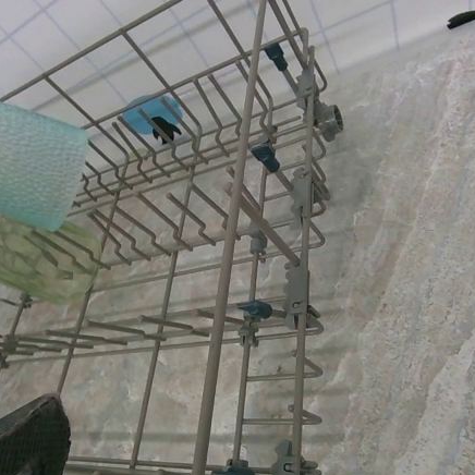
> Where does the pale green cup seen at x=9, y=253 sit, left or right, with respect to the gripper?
left
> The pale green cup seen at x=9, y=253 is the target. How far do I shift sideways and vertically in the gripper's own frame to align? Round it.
left 0.22 m, down 0.07 m
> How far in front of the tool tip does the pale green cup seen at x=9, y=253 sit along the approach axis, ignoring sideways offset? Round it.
0.25 m
